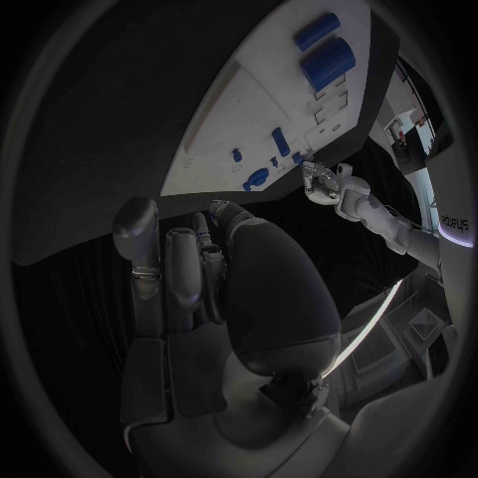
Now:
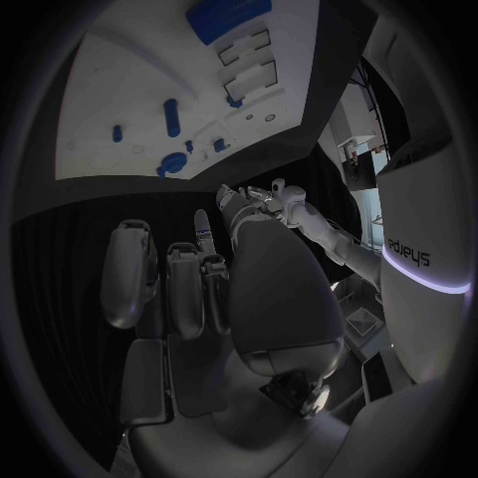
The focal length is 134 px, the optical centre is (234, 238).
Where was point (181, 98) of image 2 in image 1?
[284, 125]
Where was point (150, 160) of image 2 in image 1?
[242, 177]
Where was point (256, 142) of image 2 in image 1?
[321, 149]
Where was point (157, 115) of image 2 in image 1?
[265, 139]
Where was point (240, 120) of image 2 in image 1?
[315, 135]
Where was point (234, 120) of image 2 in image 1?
[310, 136]
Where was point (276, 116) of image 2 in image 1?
[340, 125]
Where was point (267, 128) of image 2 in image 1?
[332, 136]
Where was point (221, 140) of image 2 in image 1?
[298, 153]
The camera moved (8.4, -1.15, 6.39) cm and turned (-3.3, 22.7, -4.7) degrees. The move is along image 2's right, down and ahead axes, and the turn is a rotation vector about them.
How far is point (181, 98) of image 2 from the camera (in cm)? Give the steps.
Match in image 1: (284, 125)
Lens distortion: too large to triangulate
Estimated depth ≈ 12.2 cm
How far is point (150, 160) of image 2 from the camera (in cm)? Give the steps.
Match in image 1: (242, 177)
Lens distortion: too large to triangulate
Estimated depth ≈ 23.9 cm
